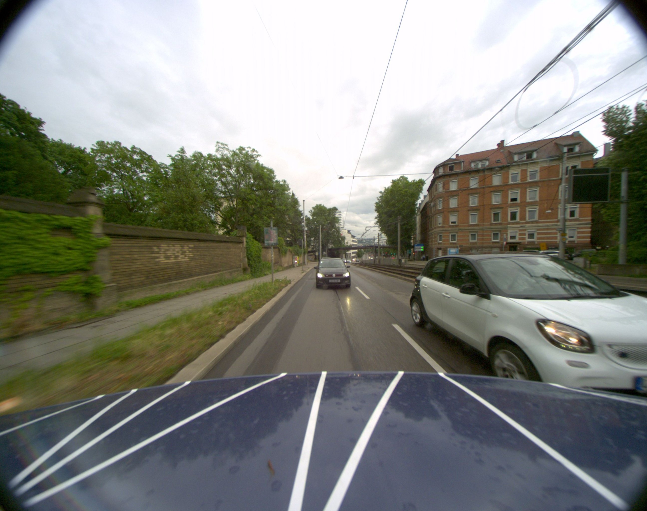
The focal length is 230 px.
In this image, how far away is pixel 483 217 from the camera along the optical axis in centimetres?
4170

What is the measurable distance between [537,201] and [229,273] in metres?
49.2

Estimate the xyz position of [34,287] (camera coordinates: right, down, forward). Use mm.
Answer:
(-5751, 592, 4504)

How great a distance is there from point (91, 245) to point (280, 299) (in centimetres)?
531

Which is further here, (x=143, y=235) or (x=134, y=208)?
(x=134, y=208)

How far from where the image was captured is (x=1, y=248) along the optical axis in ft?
13.1

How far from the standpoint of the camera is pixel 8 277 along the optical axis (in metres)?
4.12

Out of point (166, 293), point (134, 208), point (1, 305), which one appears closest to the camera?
point (1, 305)

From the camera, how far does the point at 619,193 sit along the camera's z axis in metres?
19.6

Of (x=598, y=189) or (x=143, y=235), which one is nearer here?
(x=143, y=235)

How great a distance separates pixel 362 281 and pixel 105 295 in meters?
11.4

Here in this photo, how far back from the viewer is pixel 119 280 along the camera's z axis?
6.22 meters

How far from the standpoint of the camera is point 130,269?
6568mm

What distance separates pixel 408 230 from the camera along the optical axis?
193ft

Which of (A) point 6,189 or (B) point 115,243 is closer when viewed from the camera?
(B) point 115,243

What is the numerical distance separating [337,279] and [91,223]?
345 inches

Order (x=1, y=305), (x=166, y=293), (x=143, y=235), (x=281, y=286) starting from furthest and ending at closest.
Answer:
(x=281, y=286) → (x=166, y=293) → (x=143, y=235) → (x=1, y=305)

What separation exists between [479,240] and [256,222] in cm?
3990

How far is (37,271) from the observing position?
447 cm

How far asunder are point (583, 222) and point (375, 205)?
4099 cm

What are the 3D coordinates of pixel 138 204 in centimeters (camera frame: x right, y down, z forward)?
(-2718, -780, 3312)

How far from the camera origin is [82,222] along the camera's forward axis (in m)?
5.24

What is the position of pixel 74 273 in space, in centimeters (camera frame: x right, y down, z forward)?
(-563, 34, 511)
